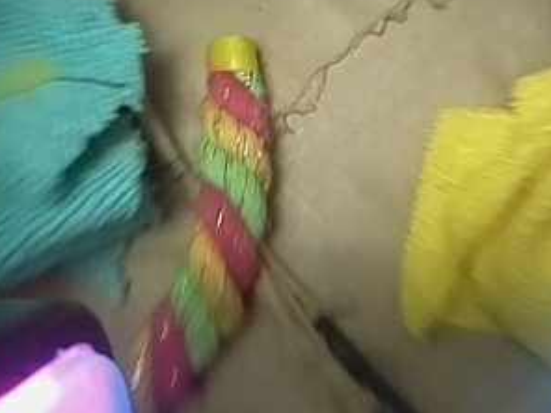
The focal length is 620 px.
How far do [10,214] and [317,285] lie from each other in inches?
2.92

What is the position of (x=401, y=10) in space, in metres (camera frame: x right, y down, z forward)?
(0.033, -0.052, 0.157)

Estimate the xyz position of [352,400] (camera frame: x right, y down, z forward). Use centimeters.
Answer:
(1.9, 4.9, 15.9)

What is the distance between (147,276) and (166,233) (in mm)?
12

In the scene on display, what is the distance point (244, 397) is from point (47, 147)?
7.8 centimetres

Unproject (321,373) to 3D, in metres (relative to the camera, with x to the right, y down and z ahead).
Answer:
(0.011, 0.042, 0.159)

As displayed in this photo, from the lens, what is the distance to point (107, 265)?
0.161 meters

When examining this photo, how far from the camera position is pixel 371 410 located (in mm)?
158

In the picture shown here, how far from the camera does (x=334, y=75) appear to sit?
159 millimetres

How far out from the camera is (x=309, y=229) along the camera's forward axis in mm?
161

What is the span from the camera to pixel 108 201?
0.138 meters

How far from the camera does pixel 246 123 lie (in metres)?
0.147

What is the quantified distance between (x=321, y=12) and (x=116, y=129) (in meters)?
0.062

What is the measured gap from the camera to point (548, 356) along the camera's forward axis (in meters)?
0.145

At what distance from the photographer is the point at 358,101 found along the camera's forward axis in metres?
0.159

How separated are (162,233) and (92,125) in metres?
0.038

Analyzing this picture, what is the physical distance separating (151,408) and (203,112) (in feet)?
0.230

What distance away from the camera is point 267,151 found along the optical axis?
15.1 centimetres
